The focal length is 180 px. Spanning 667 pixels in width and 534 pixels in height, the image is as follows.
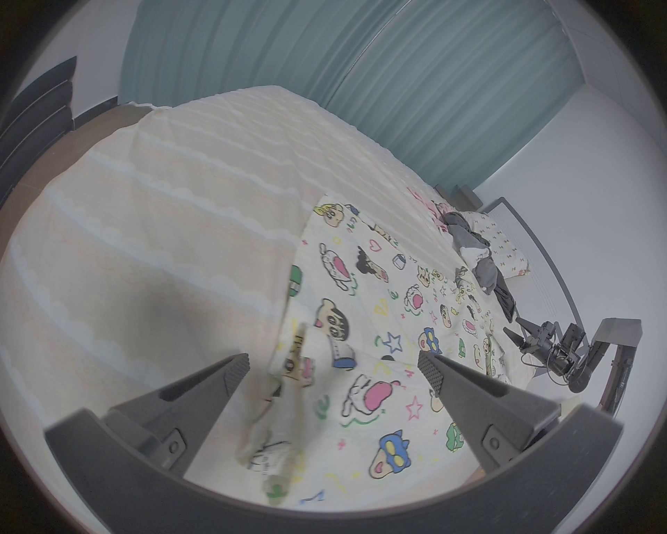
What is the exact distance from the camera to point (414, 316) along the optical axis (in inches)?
9.35

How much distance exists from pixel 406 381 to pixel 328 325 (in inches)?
3.72

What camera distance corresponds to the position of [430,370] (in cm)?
7.6

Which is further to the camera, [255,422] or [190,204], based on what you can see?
[190,204]

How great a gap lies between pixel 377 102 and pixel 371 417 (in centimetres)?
153.4

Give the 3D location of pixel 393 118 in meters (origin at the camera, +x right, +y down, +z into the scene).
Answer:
(0.450, -1.085, 1.047)

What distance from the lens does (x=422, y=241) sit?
0.422 metres

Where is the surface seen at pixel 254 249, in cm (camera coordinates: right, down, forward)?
(-7.3, -1.6, 16.2)

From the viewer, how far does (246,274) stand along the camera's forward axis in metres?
0.144

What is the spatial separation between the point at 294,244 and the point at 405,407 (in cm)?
19.6

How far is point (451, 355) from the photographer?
0.722 ft

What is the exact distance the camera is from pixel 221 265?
5.36 inches

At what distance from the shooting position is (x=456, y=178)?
1.487m

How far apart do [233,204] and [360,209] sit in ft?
0.721

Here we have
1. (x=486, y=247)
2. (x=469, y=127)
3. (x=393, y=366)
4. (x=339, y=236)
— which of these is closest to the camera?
(x=393, y=366)

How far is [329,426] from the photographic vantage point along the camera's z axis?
0.095 meters

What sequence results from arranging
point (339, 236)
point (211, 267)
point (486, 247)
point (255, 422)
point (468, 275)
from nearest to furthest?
1. point (255, 422)
2. point (211, 267)
3. point (339, 236)
4. point (468, 275)
5. point (486, 247)

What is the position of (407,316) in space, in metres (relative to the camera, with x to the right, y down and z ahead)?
(0.102, 0.067, 0.229)

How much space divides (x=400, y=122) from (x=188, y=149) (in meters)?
1.461

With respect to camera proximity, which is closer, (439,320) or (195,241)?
(195,241)

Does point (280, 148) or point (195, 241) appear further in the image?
point (280, 148)

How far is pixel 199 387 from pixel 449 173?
6.777ft

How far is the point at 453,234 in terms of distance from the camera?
576mm
